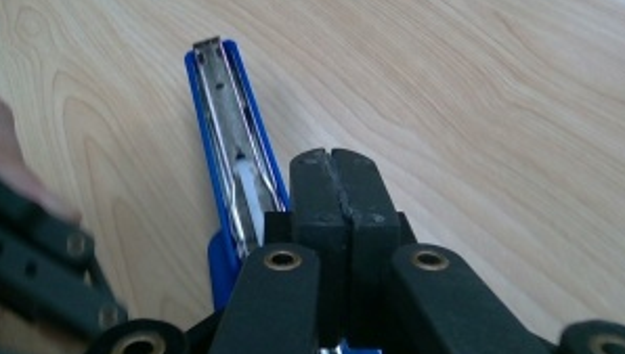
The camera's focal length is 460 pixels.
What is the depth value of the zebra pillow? Not in view.
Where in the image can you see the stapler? (214, 112)
